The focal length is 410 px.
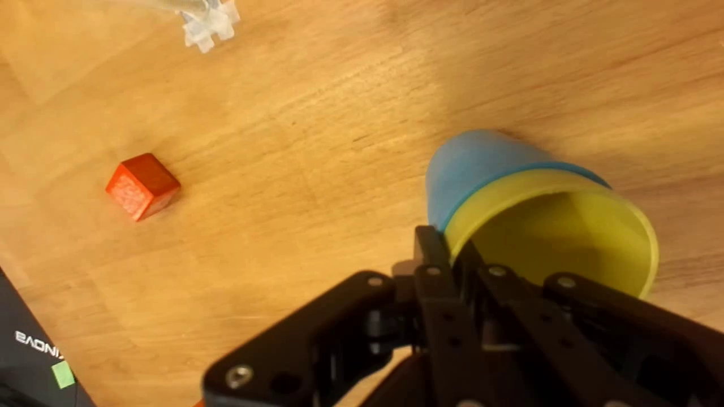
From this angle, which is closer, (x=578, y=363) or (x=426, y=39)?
(x=578, y=363)

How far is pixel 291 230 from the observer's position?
0.32m

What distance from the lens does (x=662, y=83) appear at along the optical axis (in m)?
0.20

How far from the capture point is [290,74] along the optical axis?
0.871 ft

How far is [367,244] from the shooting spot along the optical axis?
296 millimetres

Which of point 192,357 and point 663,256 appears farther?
point 192,357

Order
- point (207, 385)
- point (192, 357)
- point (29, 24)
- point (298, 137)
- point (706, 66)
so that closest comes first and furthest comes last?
point (207, 385) < point (706, 66) < point (298, 137) < point (29, 24) < point (192, 357)

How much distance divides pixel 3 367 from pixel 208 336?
5.019ft

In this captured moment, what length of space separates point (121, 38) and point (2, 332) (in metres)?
1.58

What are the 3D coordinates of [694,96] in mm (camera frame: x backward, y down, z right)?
(-198, -52, 158)

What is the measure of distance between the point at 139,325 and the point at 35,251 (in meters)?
0.14

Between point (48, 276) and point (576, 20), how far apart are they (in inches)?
21.34

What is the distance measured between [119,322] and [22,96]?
237mm

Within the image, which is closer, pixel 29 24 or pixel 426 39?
pixel 426 39

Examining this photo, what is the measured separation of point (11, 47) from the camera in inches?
13.40

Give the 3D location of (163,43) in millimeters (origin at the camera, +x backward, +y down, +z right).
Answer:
(-289, -114, -140)

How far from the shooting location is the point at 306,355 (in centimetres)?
9.1

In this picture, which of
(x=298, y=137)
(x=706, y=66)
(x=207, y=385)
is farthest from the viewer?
(x=298, y=137)

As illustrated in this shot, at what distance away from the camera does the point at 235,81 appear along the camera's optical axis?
11.07 inches

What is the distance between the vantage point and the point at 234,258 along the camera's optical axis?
347mm

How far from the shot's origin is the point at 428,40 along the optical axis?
230 millimetres

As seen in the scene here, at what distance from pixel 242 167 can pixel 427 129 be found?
0.466 ft

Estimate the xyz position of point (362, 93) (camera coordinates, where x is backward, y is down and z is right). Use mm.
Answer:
(-254, -69, -1)
